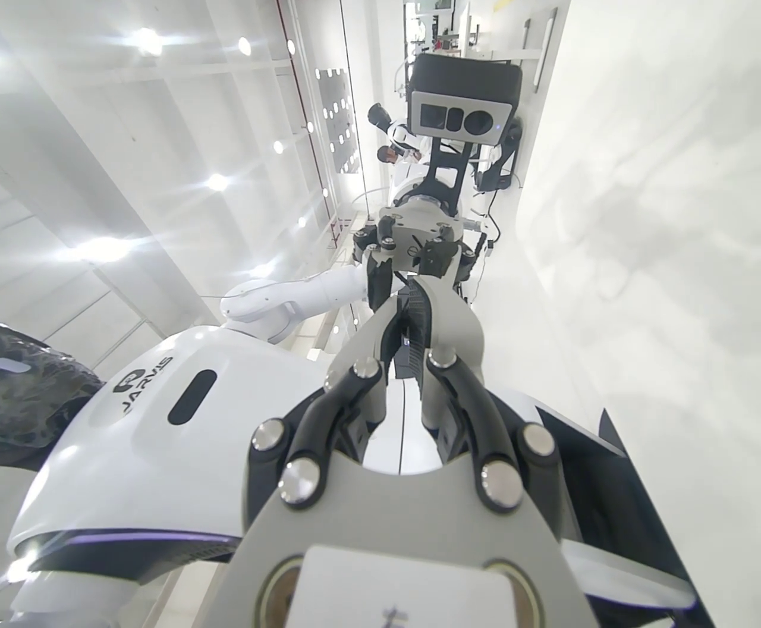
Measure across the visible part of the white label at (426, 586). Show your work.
Real size ≈ 3.8 cm
Endpoints: (297, 586), (510, 586)
Size in the image = 510 - 297 = 213 px
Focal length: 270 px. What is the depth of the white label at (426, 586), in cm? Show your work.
Distance = focal length × real size / size in the image = 270 × 3.8 / 213 = 4.8 cm
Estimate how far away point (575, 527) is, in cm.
51.9
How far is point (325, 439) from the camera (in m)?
0.067
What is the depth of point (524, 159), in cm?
236.3
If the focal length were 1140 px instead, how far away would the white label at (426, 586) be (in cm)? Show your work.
Distance = focal length × real size / size in the image = 1140 × 3.8 / 213 = 20.3 cm
